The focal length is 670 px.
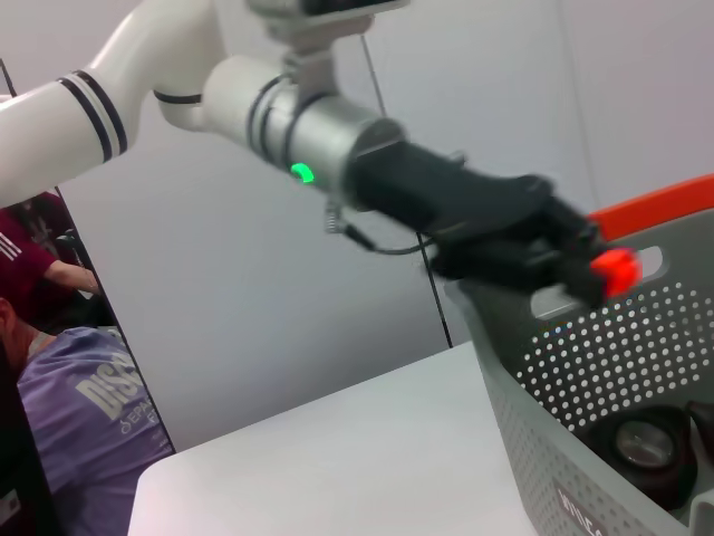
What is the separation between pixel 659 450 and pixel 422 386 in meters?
0.32

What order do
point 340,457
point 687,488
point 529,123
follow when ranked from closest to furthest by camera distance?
point 687,488 → point 340,457 → point 529,123

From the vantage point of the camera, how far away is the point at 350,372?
89.0cm

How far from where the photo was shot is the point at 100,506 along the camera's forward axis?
47.72 inches

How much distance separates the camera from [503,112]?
0.81 metres

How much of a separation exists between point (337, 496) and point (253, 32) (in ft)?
1.64

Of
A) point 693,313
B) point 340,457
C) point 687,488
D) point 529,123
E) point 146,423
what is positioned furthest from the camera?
point 146,423

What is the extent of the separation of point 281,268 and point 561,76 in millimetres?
404

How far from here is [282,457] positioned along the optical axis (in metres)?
0.70

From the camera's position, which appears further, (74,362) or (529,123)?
(74,362)

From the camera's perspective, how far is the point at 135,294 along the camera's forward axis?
2.688 feet

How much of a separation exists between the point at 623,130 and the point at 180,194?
19.88 inches

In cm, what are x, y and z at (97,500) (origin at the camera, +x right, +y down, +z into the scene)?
(-47.1, 40.4, 120.8)

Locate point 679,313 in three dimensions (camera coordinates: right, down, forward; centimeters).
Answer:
(25.1, 3.2, 54.1)

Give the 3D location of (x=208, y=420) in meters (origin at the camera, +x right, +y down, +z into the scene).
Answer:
(-0.202, 0.192, 0.882)

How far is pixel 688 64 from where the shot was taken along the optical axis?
0.64 meters

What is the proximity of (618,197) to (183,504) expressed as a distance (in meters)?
0.58

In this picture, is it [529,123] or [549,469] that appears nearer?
[549,469]

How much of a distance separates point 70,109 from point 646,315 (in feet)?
1.46

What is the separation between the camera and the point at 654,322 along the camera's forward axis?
21.32 inches

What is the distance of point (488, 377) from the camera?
0.42 meters

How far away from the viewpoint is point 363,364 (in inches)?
35.01

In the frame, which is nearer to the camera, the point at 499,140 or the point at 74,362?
the point at 499,140
